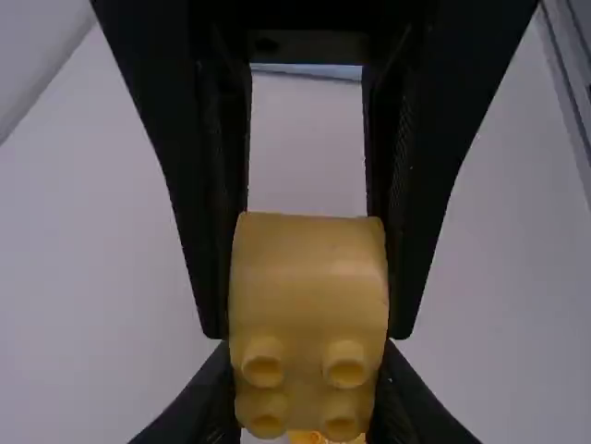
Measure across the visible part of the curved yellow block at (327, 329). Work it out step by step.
True size ≈ 3.1 cm
Edges: (229, 325), (386, 332)
Size in pixels = √((386 - 229)² + (332 - 325)²) = 157 px
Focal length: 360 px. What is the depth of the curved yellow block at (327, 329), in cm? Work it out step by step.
Depth = focal length × true size / size in pixels = 360 × 3.1 / 157 = 7.1 cm
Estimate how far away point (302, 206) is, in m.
0.382
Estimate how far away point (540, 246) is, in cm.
35.9
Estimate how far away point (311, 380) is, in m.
0.074
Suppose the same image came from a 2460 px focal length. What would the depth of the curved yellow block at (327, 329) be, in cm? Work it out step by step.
Depth = focal length × true size / size in pixels = 2460 × 3.1 / 157 = 48.6 cm
